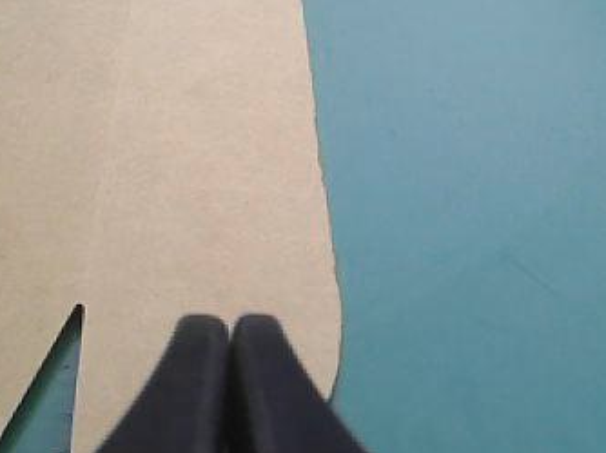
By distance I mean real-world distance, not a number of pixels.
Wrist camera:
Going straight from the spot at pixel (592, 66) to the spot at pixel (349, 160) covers 6.7in.
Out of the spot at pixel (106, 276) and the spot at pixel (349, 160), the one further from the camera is the spot at pixel (349, 160).
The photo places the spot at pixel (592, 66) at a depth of 20.0in.
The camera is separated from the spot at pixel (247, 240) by 14.9in.
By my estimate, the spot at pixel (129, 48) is 18.5in from the camera.
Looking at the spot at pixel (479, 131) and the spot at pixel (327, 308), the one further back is the spot at pixel (479, 131).
